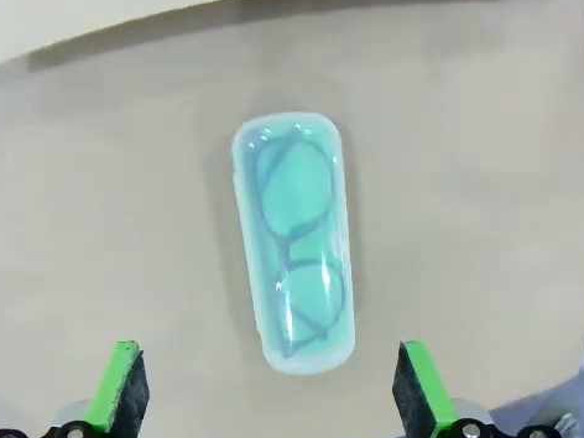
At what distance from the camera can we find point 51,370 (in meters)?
0.30

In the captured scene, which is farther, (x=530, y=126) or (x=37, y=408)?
(x=37, y=408)

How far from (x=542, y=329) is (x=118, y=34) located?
14.70 inches

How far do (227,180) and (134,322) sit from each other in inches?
4.65

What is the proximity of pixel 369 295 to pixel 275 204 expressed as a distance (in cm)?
9.5

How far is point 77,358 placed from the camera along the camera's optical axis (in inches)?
11.60

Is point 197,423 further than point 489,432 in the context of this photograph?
Yes

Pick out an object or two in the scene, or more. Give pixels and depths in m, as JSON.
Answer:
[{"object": "green case", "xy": [292, 259], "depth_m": 0.261}]

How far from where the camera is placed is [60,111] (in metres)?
0.24

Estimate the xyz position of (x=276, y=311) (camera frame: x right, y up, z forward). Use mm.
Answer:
(-10, -56, 269)

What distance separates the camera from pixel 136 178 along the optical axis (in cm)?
26.1

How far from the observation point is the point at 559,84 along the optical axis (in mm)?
262

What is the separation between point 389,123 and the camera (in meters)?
0.26

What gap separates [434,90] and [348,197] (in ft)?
0.28

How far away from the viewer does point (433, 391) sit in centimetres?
10.8

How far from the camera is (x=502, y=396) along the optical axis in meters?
0.34

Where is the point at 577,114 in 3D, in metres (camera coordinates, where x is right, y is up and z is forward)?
(0.201, 0.077, 0.269)
